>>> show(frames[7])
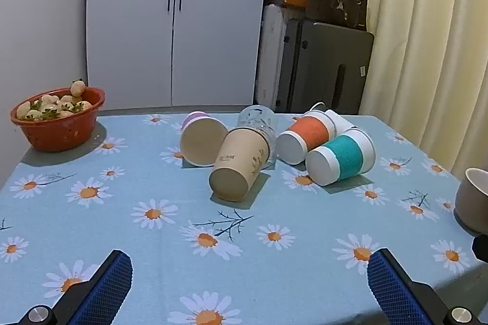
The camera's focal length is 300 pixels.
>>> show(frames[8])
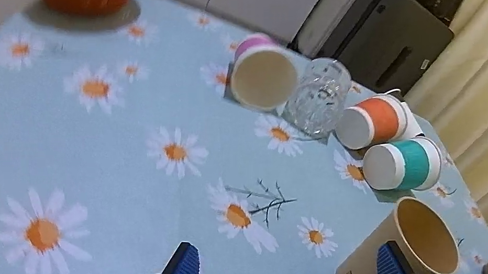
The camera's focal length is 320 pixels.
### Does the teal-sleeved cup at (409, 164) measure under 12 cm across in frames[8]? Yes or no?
Yes

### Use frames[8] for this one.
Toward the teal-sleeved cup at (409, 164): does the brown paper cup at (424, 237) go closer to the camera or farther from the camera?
farther

